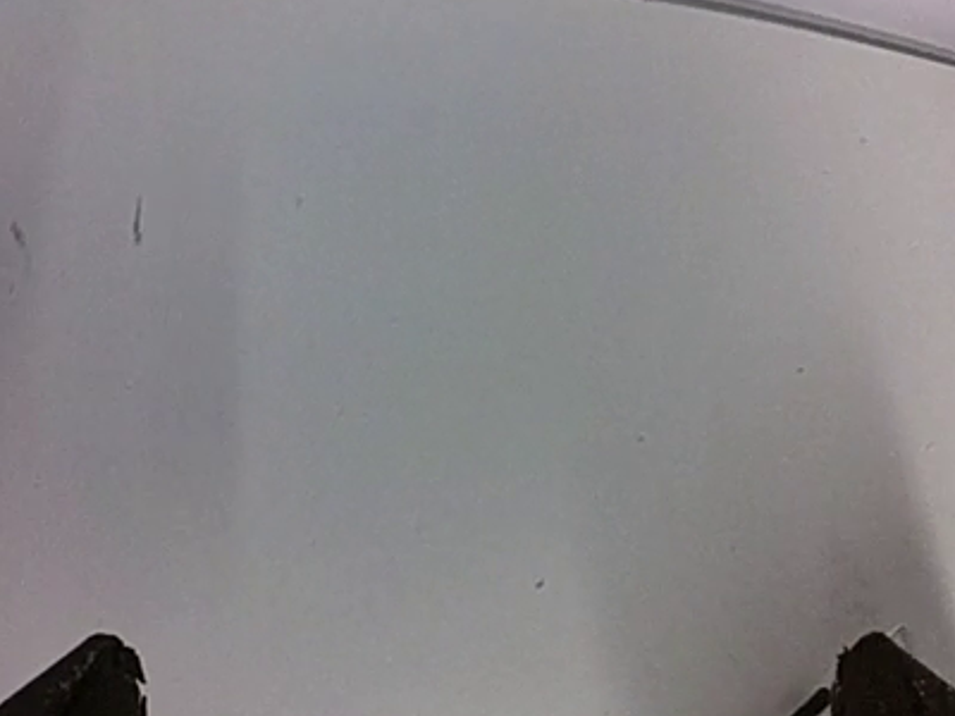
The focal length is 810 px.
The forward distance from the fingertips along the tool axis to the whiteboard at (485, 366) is 28 centimeters.
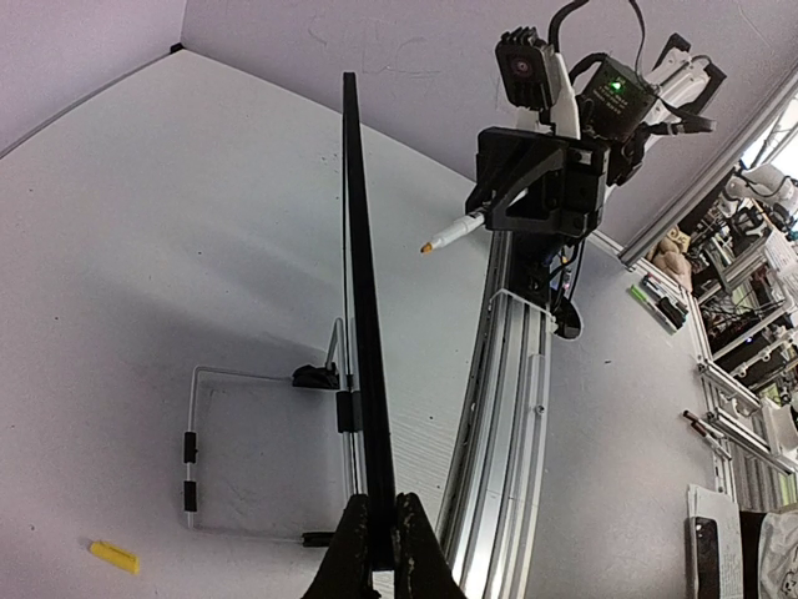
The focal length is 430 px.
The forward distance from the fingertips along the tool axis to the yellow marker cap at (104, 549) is 7 centimeters.
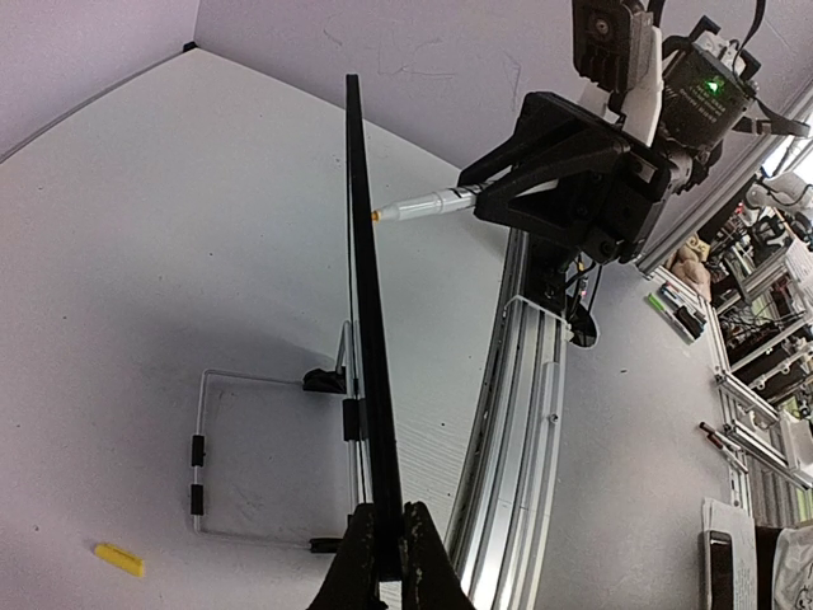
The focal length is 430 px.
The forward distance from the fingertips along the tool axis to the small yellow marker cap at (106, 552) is 8 centimeters.
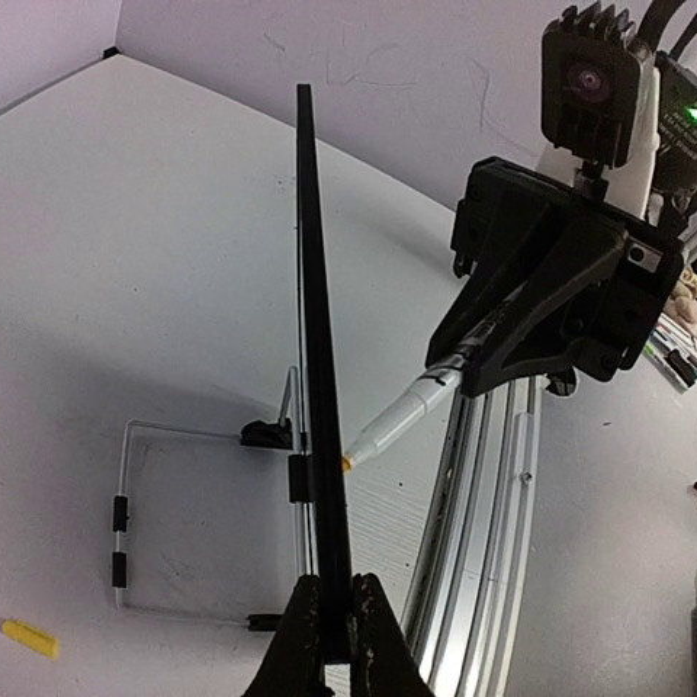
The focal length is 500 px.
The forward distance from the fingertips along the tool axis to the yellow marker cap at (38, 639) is 8 centimeters.
